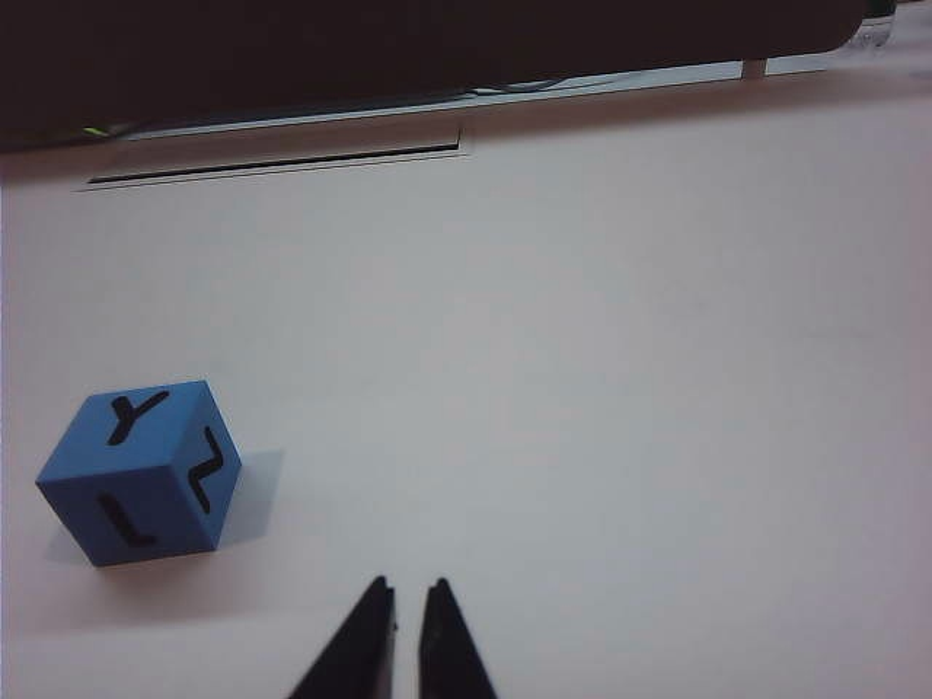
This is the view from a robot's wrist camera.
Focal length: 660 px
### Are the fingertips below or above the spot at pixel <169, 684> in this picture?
above

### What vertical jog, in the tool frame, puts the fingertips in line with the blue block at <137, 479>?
8.4 cm down

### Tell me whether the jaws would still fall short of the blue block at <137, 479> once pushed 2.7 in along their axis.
yes

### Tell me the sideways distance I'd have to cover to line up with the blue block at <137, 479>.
11.5 cm left

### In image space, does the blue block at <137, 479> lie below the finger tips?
no

